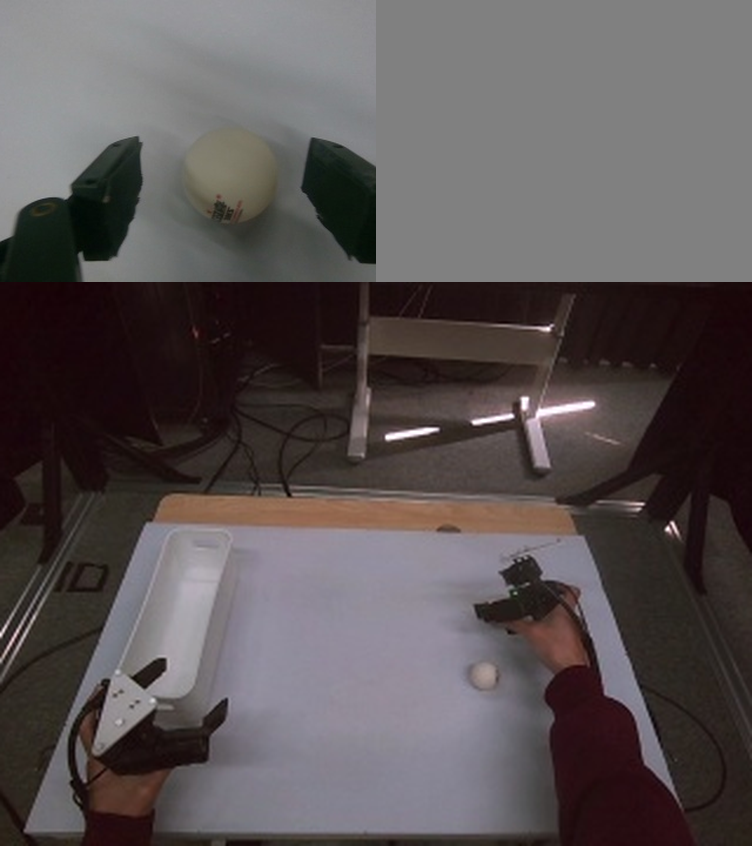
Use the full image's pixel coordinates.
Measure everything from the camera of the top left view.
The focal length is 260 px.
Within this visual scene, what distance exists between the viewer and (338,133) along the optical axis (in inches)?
5.11

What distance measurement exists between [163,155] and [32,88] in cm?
8.9

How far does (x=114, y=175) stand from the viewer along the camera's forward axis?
7.3 centimetres

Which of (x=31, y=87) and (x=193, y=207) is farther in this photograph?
(x=31, y=87)

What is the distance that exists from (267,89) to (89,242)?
0.114 meters

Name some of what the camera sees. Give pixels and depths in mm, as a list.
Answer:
- cream ball [230,175]: 91 mm

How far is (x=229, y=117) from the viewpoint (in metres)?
0.137

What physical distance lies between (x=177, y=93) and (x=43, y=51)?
8.8 cm

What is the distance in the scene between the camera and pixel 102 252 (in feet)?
0.234

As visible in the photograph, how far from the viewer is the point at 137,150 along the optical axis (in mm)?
95

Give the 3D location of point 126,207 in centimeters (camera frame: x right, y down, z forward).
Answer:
(-2.0, 2.1, 8.2)

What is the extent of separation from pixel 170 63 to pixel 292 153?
84 millimetres

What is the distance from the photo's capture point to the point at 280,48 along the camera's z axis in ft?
0.479

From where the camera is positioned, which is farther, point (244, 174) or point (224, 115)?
point (224, 115)

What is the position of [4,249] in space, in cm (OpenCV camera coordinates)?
(-4.4, 2.6, 6.2)

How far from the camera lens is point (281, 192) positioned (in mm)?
124

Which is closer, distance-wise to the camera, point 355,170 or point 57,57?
point 355,170

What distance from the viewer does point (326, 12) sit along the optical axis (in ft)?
0.495
